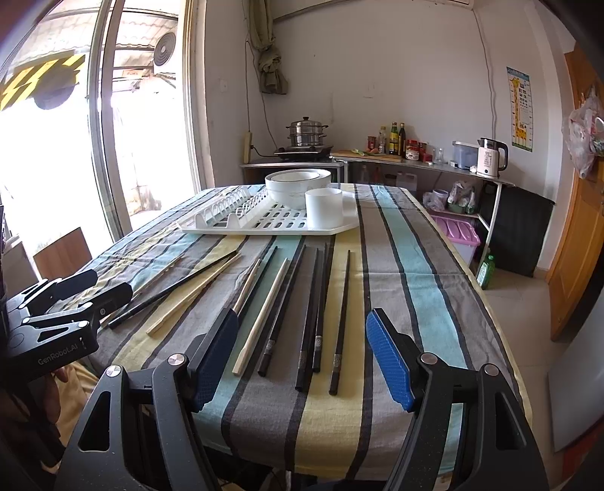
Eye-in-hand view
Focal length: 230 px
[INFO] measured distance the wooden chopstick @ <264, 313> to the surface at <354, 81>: 1.9m.
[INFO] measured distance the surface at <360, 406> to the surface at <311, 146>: 1.5m.
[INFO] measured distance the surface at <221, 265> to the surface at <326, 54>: 1.9m.
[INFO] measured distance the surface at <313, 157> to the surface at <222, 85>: 0.8m.
